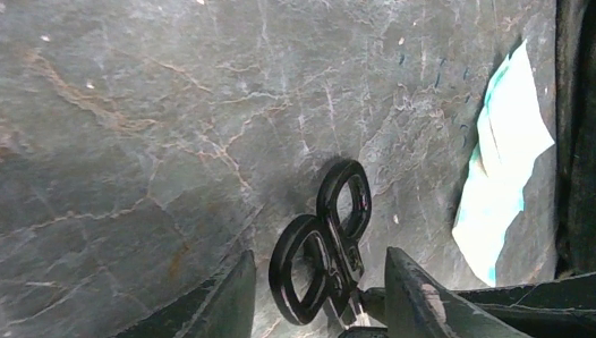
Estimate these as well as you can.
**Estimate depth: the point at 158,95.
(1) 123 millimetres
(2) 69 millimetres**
(1)

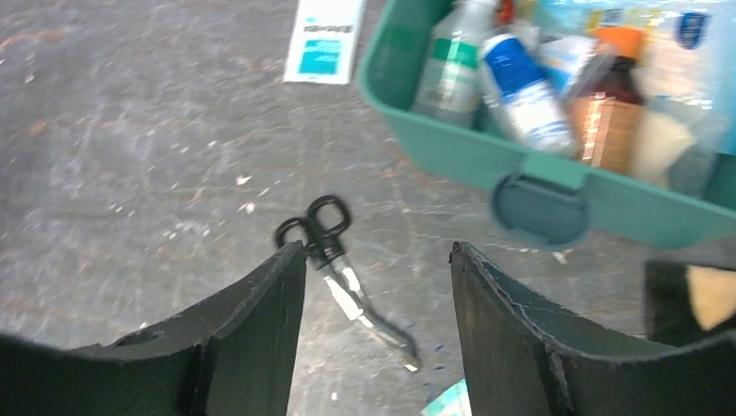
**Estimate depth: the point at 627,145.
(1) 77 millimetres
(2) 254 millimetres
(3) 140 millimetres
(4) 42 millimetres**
(2)

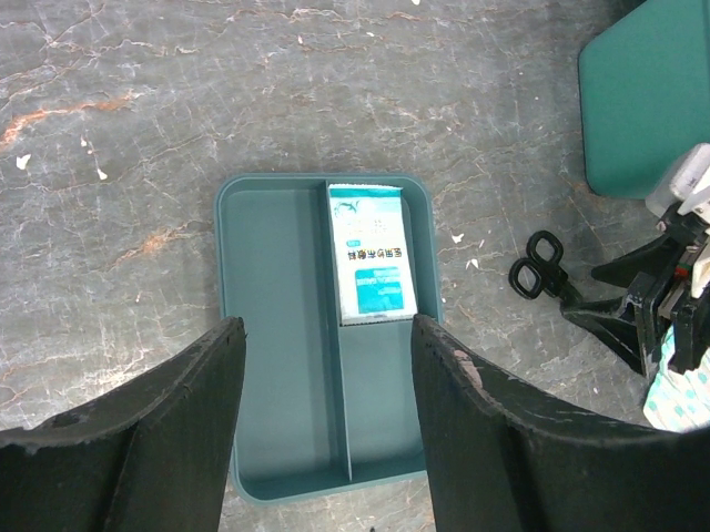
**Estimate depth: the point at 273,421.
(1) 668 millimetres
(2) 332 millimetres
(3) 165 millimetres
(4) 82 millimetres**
(2)

